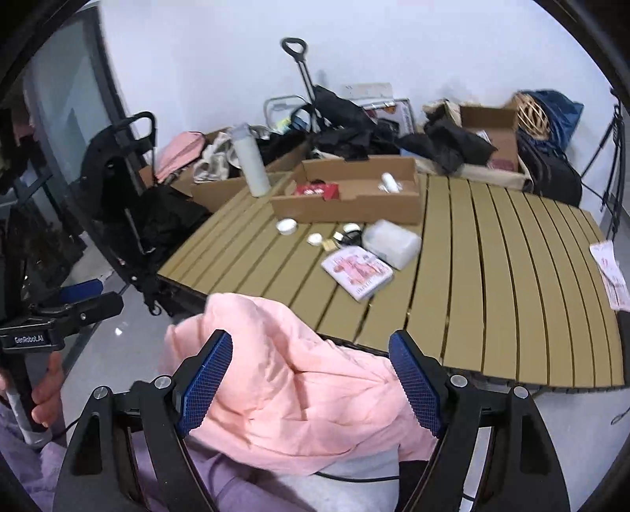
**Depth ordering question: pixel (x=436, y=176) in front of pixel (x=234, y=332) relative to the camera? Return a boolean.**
false

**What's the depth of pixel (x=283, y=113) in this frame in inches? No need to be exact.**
roughly 45in

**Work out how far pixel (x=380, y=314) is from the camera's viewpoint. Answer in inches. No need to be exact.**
roughly 13in

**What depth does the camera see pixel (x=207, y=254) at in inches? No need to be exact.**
roughly 21in

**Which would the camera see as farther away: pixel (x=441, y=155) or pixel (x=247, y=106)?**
pixel (x=247, y=106)

